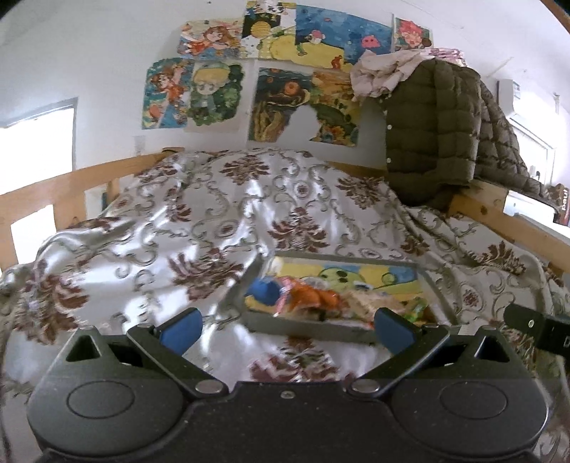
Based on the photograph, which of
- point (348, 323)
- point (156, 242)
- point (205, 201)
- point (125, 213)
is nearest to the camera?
point (348, 323)

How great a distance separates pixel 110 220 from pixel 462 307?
2.455ft

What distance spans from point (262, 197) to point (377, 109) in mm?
861

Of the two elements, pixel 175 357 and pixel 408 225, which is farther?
pixel 408 225

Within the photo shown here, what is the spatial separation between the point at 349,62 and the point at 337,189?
76.7 cm

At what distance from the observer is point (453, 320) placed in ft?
1.267

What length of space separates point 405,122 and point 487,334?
3.383ft

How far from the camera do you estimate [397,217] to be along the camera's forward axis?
85.0cm

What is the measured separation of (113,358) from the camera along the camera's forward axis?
0.207 feet

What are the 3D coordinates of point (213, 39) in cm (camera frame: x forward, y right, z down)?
(96.7, -36.3, -100.0)

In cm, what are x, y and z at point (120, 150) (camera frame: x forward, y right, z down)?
(113.5, -88.2, -50.1)

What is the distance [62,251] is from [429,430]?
535 millimetres

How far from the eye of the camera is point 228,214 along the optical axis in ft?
2.275

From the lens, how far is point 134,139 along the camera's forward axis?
3.691 ft

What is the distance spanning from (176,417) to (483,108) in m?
1.212

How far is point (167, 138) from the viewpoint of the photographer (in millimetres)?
1145

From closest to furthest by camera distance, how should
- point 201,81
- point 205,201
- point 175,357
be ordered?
point 175,357, point 205,201, point 201,81

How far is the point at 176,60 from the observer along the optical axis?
3.258ft

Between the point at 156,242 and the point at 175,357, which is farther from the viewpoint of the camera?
the point at 156,242

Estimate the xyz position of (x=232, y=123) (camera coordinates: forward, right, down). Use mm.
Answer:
(1151, -267, -584)

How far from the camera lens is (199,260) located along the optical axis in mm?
544

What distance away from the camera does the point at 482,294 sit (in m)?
0.462

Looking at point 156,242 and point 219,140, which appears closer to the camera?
point 156,242
